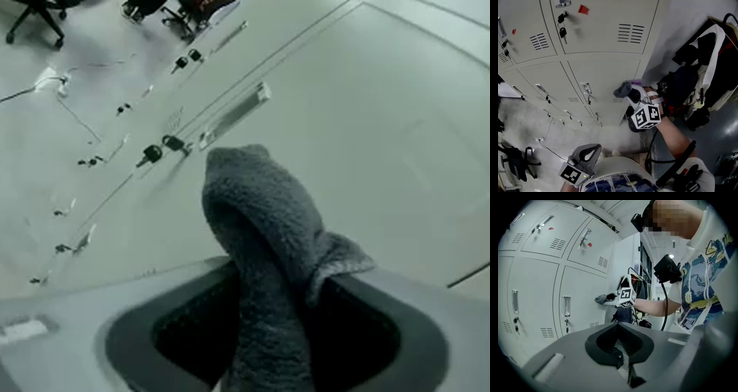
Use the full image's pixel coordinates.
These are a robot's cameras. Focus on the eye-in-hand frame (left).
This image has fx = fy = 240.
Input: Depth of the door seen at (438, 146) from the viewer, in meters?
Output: 0.100
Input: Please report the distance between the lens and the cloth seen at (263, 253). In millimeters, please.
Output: 97
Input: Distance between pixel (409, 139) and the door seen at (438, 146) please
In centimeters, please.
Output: 1.7
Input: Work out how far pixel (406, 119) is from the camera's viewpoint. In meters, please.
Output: 0.118
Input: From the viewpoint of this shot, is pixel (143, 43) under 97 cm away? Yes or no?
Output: No.
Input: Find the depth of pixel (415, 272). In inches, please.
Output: 3.6
